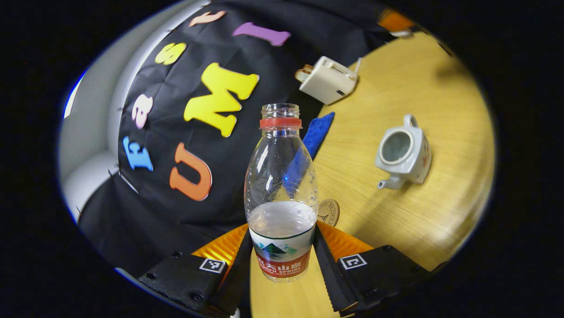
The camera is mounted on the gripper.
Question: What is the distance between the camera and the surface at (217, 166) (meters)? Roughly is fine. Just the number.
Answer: 0.61

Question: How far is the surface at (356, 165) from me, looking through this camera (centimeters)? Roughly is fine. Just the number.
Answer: 27

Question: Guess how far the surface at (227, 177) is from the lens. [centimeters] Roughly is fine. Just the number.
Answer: 62

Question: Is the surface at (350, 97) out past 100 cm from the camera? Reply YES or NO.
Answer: NO

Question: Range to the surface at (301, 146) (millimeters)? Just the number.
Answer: 101

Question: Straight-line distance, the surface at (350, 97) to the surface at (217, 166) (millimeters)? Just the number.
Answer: 618

